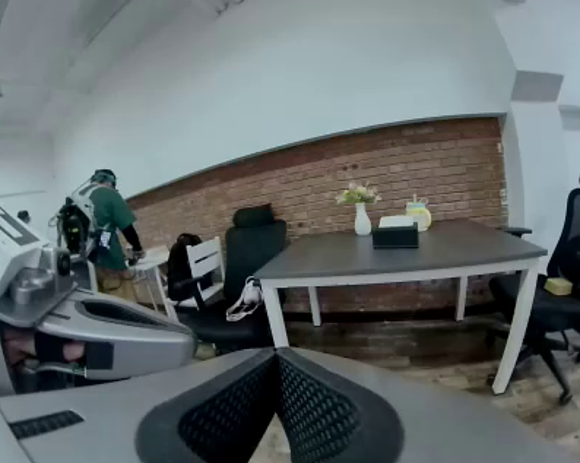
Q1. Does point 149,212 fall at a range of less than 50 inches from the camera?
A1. no

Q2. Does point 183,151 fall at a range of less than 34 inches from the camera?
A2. no

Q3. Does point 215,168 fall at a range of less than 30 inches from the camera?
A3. no

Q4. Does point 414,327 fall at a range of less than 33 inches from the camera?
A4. no

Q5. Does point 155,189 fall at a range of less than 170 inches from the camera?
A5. yes

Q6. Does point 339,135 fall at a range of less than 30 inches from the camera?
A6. no

